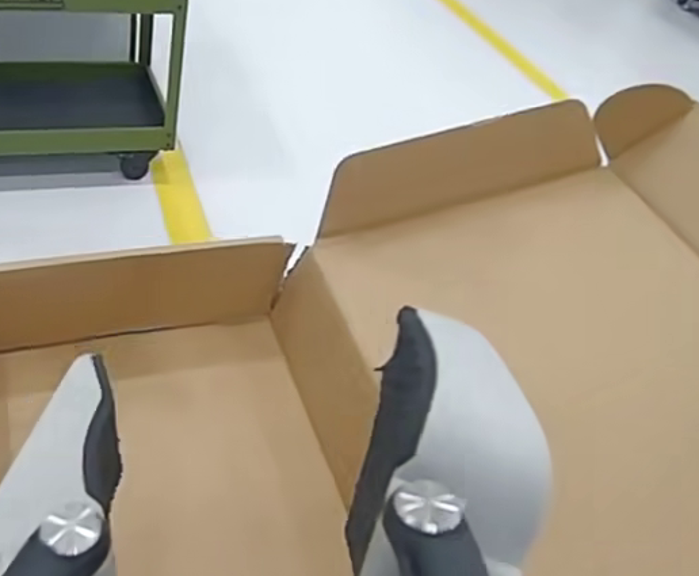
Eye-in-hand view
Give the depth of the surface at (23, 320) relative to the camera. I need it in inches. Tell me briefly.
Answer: The camera is separated from the surface at (23, 320) by 14.6 inches.
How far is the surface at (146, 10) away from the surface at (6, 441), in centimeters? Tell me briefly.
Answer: Between the surface at (146, 10) and the surface at (6, 441), the distance is 112.9 centimeters.
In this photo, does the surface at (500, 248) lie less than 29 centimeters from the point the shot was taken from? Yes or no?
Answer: no
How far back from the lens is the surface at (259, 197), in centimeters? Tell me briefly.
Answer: The camera sees the surface at (259, 197) at a depth of 153.9 centimeters.
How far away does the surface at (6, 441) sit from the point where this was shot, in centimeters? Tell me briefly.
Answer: Looking through the camera, the surface at (6, 441) is about 33.5 centimeters away.
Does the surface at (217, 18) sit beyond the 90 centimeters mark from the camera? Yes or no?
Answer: yes
